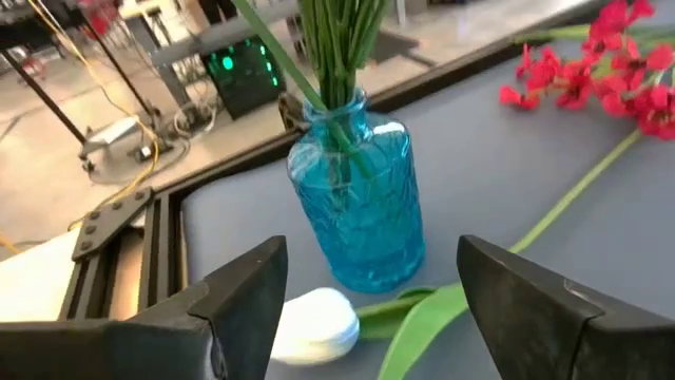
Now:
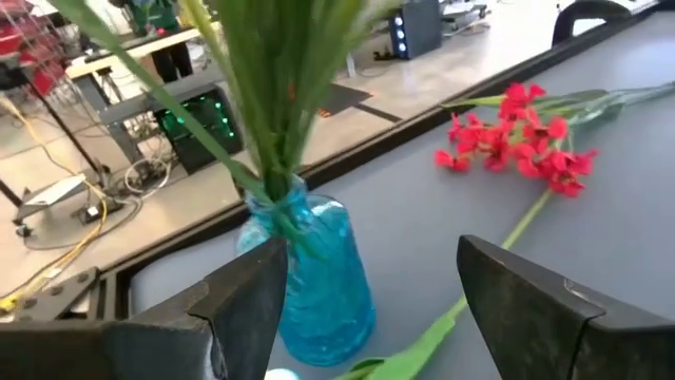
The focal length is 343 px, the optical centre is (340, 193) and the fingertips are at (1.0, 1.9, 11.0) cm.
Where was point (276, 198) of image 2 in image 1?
[334, 106]
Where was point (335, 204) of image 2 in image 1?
[395, 125]
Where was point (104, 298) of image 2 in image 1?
[159, 217]
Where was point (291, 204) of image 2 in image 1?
[350, 113]
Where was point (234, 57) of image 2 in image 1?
out of view
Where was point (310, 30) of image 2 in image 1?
out of view
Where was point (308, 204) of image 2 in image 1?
[366, 120]
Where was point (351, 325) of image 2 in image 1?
[402, 254]
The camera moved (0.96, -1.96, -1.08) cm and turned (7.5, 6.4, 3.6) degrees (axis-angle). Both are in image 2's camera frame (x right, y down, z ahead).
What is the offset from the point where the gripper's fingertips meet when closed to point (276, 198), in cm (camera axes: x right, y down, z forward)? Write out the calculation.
Match in image 1: (334, 106)
Lens distortion: small
With the camera's turn undone = (334, 106) rotated by (-7.5, -6.4, -3.6) degrees = (292, 154)
Disparity in y = 154 - 198 = -44 px
Pixels from centre = 154 - 193 = -39 px
Depth = (focal length * move down - pixels from centre * move ahead) / disparity = (343 * (-1.96) - (-39) * (-1.08)) / (-44) = (-672.28 - 42.12) / (-44) = -714.4 / (-44) = 16.2 cm
Right of the camera = (x - centre x) * depth / focal length = (276 - 340) * 16.2 / 343 = -3.0 cm
Down from the camera = (y - centre y) * depth / focal length = (198 - 193) * 16.2 / 343 = 0.2 cm
Offset = (right, down, depth) - fingertips = (-3.0, 0.2, 16.2) - (1.0, 1.9, 11.0) = (-4.0, -1.7, 5.2) cm
Would the fingertips close on that exact spot? no
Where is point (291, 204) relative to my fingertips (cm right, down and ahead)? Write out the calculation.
Match in image 1: (350, 113)
Lens distortion: small
With the camera's turn undone = (350, 113) rotated by (-7.5, -6.4, -3.6) degrees = (308, 160)
Disparity in y = 160 - 204 = -44 px
Pixels from centre = 160 - 193 = -33 px
Depth = (focal length * move down - pixels from centre * move ahead) / disparity = (343 * (-1.96) - (-33) * (-1.08)) / (-44) = (-672.28 - 35.64) / (-44) = -707.92 / (-44) = 16.1 cm
Right of the camera = (x - centre x) * depth / focal length = (291 - 340) * 16.1 / 343 = -2.3 cm
Down from the camera = (y - centre y) * depth / focal length = (204 - 193) * 16.1 / 343 = 0.5 cm
Offset = (right, down, depth) - fingertips = (-2.3, 0.5, 16.1) - (1.0, 1.9, 11.0) = (-3.3, -1.4, 5.1) cm
Would the fingertips close on that exact spot? no
